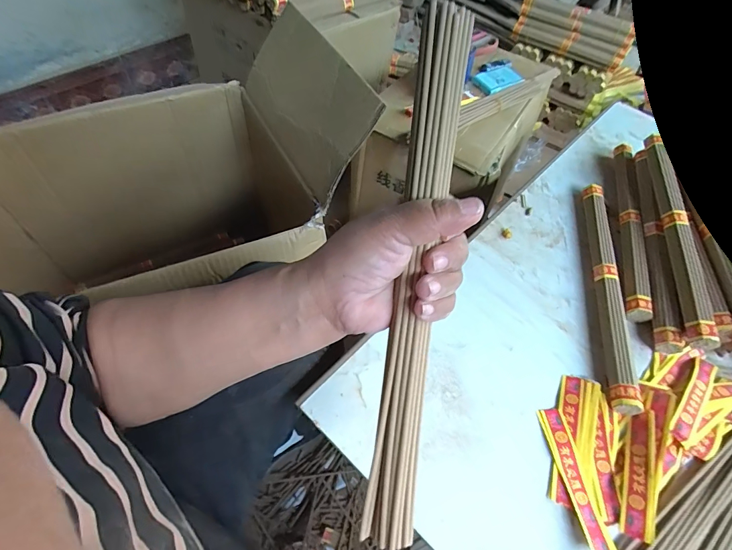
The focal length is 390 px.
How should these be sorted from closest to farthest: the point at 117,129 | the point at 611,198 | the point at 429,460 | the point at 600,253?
1. the point at 429,460
2. the point at 600,253
3. the point at 611,198
4. the point at 117,129

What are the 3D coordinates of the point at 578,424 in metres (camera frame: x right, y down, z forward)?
(0.202, 0.143, 0.369)

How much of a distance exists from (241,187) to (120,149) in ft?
0.714

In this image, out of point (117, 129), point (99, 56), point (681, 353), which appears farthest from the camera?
point (99, 56)

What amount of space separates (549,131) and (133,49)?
1.301 m

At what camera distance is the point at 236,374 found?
25.9 cm

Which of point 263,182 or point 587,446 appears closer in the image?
point 587,446

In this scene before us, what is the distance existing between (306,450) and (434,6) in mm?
721

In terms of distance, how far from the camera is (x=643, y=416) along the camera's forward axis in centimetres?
37.6

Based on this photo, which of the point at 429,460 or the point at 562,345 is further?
the point at 562,345

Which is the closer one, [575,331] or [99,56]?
[575,331]

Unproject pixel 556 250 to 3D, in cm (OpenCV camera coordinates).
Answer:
(24.7, -3.2, 50.4)

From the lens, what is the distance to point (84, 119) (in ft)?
2.002

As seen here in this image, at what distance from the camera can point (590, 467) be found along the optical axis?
1.147 ft

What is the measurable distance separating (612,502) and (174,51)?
1463mm

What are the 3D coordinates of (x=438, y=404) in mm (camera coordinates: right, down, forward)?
(70, 125, 373)

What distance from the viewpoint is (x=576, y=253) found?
499 mm

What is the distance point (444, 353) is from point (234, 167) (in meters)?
0.588

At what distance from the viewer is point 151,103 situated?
0.628 m

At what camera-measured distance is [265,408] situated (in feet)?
1.212

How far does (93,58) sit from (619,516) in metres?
1.477

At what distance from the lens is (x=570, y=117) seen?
124.0 centimetres

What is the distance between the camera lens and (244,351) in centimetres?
24.7
